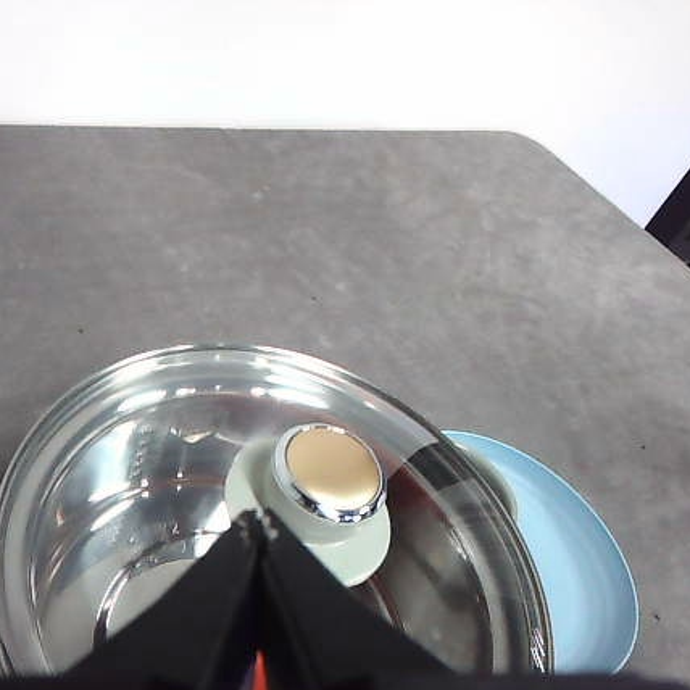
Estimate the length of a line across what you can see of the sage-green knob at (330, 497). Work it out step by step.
Real span ≈ 6.6 cm
Endpoints: (246, 446), (389, 533)
Apparent span = √((389 - 246)² + (533 - 446)²) = 167 px
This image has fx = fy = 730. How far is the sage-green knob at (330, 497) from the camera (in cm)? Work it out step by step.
Distance from the camera = focal length · real span / apparent span = 730 · 6.6 / 167 = 28.9 cm
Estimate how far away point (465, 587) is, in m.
0.350
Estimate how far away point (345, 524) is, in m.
0.262
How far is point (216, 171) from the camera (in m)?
0.779
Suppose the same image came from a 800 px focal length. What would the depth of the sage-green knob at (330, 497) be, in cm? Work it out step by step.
Distance from the camera = focal length · real span / apparent span = 800 · 6.6 / 167 = 31.6 cm
